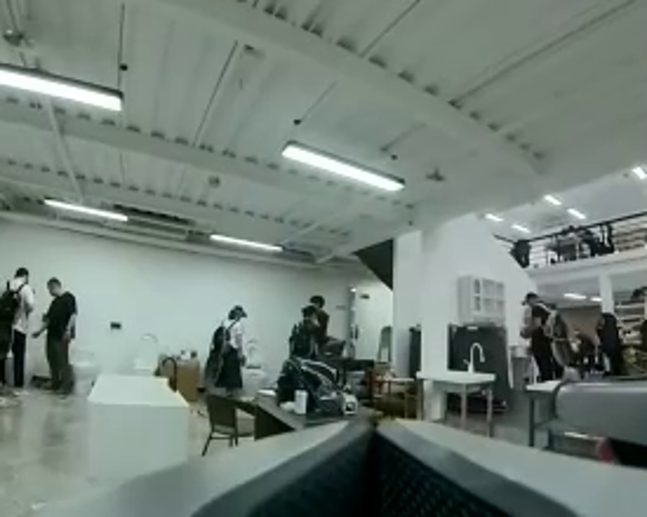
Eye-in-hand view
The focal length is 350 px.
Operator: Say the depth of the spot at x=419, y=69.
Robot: Around 2.13 m.
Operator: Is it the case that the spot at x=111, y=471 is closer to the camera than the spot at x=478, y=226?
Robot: Yes.
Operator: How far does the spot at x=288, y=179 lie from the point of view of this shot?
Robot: I'd estimate 3.91 m.
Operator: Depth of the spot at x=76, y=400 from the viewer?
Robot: I'd estimate 4.17 m.
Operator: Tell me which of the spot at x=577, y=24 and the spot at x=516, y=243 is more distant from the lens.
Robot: the spot at x=516, y=243
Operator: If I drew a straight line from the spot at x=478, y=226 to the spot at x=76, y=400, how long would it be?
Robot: I'd say 6.03 m.
